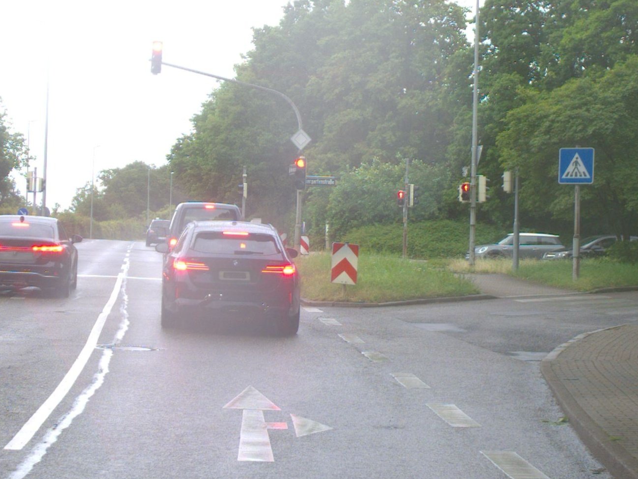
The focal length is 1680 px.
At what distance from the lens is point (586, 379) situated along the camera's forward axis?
1757 centimetres

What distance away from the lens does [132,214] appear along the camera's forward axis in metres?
22.1

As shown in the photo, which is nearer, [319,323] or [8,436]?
[8,436]

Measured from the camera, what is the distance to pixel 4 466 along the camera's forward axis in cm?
1052

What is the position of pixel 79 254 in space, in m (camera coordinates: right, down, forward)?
(-4.23, 0.26, 29.59)

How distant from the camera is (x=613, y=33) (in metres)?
74.8

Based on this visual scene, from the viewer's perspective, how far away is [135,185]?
22.0m

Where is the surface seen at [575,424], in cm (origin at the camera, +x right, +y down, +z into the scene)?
(209, 149, 1370)

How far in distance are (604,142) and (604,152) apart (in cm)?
219

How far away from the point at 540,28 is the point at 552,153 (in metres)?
32.1

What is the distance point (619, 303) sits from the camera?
33.5 meters

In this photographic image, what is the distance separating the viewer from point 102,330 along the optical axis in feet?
72.4

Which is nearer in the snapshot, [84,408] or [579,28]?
[84,408]

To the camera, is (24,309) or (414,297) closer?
(24,309)

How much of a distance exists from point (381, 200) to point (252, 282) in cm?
5314

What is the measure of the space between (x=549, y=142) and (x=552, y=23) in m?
34.5

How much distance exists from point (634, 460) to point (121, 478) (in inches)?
132

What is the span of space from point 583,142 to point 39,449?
3207 cm

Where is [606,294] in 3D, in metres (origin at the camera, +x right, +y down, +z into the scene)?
(6.31, 1.19, 36.98)

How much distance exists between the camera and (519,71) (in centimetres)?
7347

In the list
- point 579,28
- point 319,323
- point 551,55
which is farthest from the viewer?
point 551,55

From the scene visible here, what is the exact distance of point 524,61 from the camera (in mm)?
75373

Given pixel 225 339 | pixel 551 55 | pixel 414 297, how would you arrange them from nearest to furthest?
pixel 225 339 < pixel 414 297 < pixel 551 55
